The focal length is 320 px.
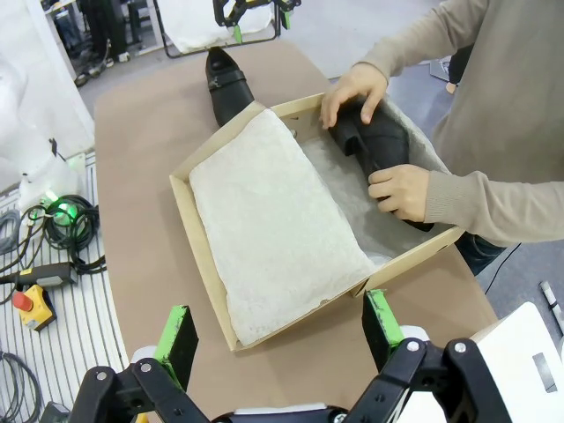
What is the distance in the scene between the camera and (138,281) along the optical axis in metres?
0.498

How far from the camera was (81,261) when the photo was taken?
2.142 ft

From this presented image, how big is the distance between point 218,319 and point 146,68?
2.570 meters

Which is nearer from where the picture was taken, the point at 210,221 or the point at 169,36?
the point at 210,221

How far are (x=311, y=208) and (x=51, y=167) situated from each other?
2.100 ft

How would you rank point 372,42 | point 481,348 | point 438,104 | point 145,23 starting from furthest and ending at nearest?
point 145,23, point 372,42, point 438,104, point 481,348

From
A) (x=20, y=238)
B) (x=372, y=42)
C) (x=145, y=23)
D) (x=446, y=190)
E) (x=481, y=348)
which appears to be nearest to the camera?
(x=481, y=348)

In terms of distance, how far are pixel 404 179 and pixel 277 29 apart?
104.73 inches

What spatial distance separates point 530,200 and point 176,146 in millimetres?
654

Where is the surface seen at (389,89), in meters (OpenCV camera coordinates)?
(0.803, -0.962, 2.170)

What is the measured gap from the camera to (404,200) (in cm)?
41.8

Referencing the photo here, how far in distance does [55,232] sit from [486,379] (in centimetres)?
83.7

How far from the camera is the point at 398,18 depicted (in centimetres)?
284.1

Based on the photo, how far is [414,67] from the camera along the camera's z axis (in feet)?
7.725

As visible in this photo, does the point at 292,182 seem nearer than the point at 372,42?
Yes

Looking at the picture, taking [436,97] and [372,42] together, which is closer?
[436,97]

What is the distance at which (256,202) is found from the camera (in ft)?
1.616

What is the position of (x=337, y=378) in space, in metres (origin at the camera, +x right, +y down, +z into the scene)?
(0.081, 0.234, 0.422)

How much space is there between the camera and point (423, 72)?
232.3cm

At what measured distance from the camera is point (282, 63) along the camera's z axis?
0.802 meters

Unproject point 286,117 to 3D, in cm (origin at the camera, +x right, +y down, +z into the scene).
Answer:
(0.7, -17.9, 55.2)

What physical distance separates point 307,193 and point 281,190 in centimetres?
4.4

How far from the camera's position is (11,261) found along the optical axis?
25.08 inches
